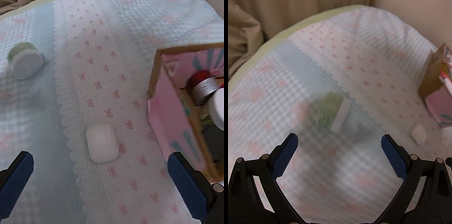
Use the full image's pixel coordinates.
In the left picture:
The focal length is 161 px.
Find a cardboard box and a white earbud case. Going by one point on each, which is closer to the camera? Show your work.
Cardboard box: at (162, 109), depth ≈ 20.7 cm
White earbud case: at (101, 143), depth ≈ 23.1 cm
Depths: 20.7 < 23.1
Closer to the camera: cardboard box
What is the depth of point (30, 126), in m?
0.26
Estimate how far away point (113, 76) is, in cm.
29.0
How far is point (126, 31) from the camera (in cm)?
35.0
